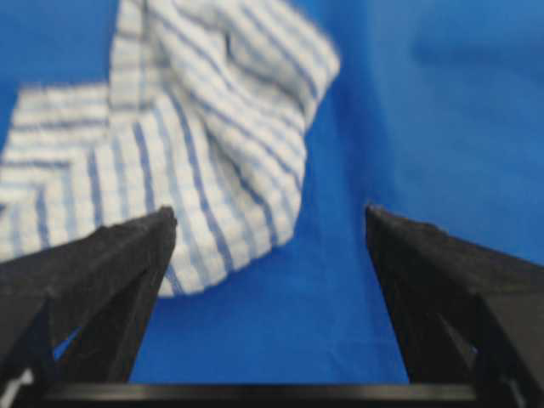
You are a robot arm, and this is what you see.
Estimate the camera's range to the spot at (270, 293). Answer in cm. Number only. 28.2
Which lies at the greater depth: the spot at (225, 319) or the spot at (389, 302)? spot at (225, 319)
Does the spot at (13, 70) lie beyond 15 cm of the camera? yes
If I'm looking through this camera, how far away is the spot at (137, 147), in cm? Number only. 30.3
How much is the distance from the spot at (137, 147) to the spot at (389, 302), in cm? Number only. 20.0
